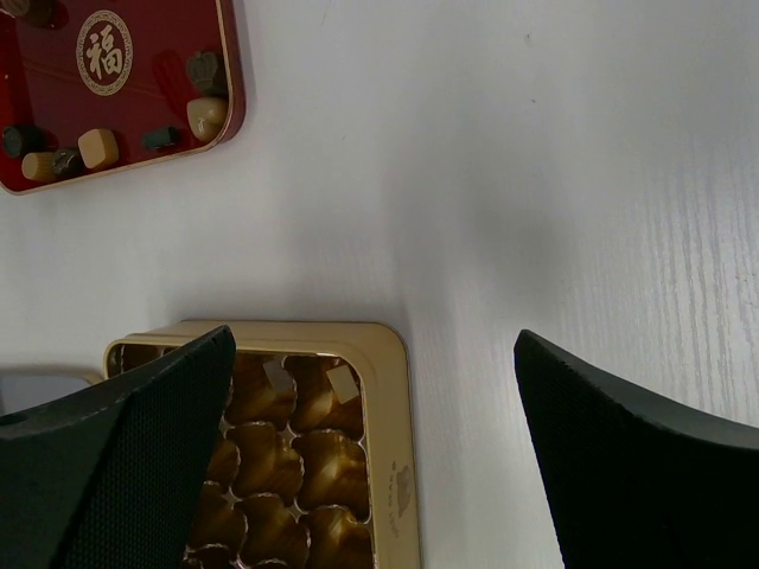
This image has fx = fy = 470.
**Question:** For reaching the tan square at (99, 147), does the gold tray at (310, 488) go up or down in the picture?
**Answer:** up

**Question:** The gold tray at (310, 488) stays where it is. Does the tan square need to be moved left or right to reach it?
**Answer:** right

